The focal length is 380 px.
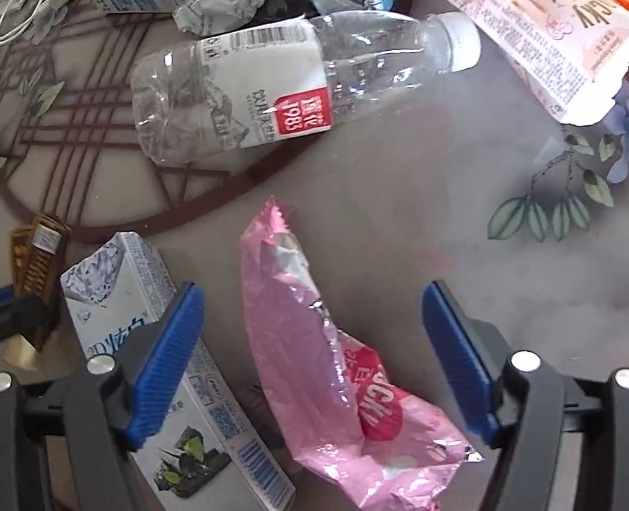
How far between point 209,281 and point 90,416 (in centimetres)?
13.0

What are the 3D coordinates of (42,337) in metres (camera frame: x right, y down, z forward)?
(-0.145, 0.051, 0.165)

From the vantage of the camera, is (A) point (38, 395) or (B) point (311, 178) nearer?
(A) point (38, 395)

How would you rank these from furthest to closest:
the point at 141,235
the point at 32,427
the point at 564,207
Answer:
1. the point at 141,235
2. the point at 564,207
3. the point at 32,427

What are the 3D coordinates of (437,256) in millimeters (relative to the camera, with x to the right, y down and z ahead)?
(58, 1, 173)

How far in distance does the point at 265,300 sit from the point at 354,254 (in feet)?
0.194

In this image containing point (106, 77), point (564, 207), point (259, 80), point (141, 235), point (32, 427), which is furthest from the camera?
point (106, 77)

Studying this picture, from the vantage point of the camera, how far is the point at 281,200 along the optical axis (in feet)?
0.626

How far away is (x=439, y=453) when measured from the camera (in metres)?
0.125

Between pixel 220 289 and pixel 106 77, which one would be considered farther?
pixel 106 77

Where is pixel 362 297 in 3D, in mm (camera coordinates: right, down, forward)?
(22, 20, 176)

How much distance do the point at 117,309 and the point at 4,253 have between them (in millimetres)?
164

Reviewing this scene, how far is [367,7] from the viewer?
0.624 feet

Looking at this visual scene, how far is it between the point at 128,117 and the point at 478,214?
22.2cm

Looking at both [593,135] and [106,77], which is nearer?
[593,135]

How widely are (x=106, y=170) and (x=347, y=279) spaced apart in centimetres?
16.6

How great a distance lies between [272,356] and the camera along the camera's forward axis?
0.468 feet

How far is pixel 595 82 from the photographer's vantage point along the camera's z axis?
12.0 cm

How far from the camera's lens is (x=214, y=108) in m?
0.146

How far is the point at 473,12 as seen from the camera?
150 mm

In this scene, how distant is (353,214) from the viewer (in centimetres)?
18.3

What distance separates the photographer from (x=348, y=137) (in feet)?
0.623

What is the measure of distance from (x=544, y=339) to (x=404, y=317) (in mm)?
71
